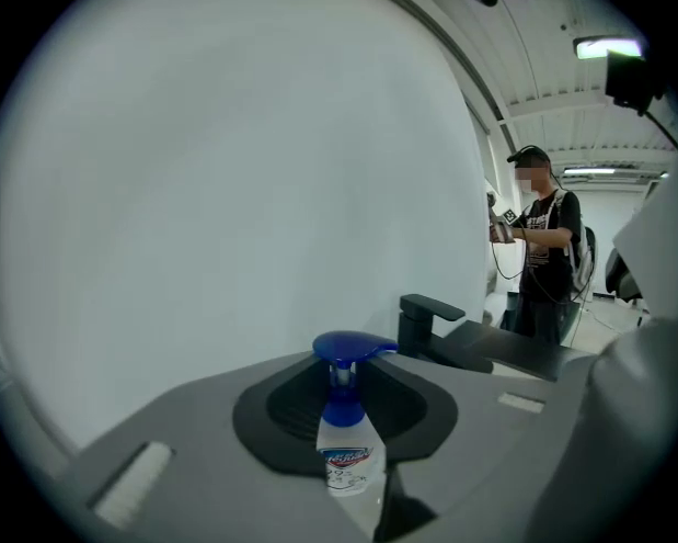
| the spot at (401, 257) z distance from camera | 28 centimetres |
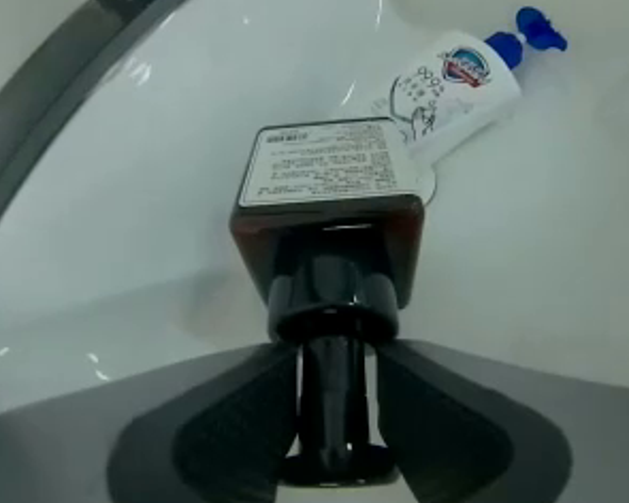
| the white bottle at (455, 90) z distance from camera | 18 centimetres |
